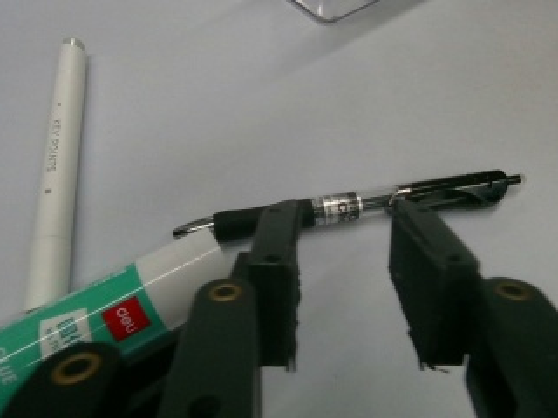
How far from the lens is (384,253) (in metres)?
0.150

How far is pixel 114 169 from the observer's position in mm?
172

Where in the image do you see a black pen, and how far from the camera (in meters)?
(372, 195), 0.157 meters

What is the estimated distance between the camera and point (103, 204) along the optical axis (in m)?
0.163

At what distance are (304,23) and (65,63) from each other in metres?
0.133

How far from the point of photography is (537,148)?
0.584ft

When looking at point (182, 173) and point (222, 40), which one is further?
point (222, 40)

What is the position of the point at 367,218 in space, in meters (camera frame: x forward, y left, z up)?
(0.158, -0.037, -0.004)

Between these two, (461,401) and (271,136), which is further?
(271,136)

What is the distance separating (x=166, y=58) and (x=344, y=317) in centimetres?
16.7

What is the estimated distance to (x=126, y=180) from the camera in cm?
16.9

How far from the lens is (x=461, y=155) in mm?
176

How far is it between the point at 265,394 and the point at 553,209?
14.5cm

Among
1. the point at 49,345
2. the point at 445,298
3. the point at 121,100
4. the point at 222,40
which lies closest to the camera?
the point at 445,298

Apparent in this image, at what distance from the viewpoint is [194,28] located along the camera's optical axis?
22.6 centimetres

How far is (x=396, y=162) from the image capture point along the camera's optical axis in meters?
0.174

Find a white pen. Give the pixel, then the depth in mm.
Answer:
[58, 166], 158 mm

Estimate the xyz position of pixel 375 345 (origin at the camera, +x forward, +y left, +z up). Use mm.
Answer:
(131, -34, -48)
